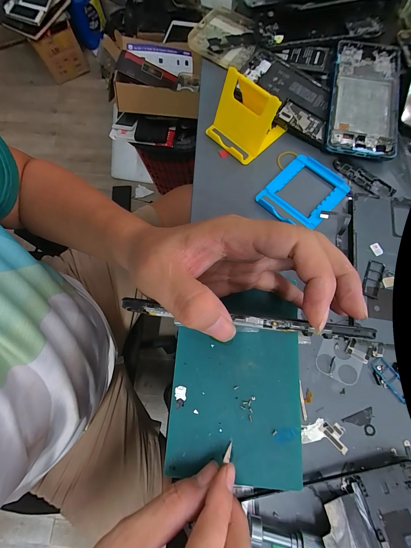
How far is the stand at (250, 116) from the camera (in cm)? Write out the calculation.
Opposite edges: (222, 88), (284, 132)
True size ≈ 8.4 cm
Size in the image = √((284 - 222)² + (132 - 88)²) = 76 px
Focal length ≈ 230 px
Distance from the camera = focal length · true size / size in the image = 230 · 8.4 / 76 = 25.4 cm
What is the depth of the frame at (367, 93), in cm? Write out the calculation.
Opposite edges: (373, 43), (359, 157)
True size ≈ 13.5 cm
Size in the image = √((373 - 359)² + (157 - 43)²) = 115 px
Distance from the camera = focal length · true size / size in the image = 230 · 13.5 / 115 = 27.0 cm
